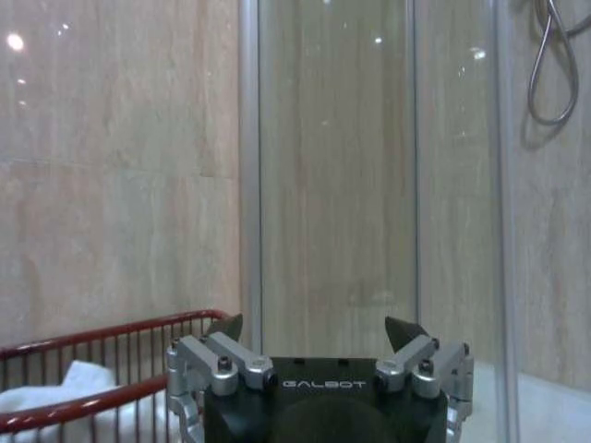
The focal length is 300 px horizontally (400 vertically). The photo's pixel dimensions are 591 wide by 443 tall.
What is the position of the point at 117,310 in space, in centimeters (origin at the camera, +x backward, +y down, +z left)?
(-51.2, 11.5, 31.5)

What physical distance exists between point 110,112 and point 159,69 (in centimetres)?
10.9

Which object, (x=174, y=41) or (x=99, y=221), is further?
(x=174, y=41)

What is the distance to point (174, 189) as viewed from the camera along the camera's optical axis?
1.900 feet

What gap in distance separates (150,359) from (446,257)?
19.84 inches

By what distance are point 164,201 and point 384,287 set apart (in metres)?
0.41

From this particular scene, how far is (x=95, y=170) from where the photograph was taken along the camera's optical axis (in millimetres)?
498

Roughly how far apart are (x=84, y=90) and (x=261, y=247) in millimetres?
373

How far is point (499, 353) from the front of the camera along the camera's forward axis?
35.1cm

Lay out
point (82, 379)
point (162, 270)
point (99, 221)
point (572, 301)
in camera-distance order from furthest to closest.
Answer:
point (572, 301) > point (162, 270) > point (99, 221) > point (82, 379)

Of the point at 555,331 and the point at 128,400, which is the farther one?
the point at 555,331

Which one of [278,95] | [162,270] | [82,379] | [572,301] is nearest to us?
[82,379]

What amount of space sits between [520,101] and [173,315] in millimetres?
1160

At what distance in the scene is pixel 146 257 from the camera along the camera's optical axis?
54.4 centimetres

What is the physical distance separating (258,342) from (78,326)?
318 millimetres

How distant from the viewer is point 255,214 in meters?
0.65

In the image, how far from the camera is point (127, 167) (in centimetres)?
52.9

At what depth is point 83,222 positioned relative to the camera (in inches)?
19.10

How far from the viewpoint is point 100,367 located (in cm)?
46.7

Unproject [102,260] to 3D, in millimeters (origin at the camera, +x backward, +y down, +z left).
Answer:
(-500, 49, 334)

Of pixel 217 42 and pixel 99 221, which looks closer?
pixel 99 221

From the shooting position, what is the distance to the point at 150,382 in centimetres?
33.0

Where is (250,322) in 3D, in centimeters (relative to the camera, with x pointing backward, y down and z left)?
(-63.6, 16.0, 10.7)
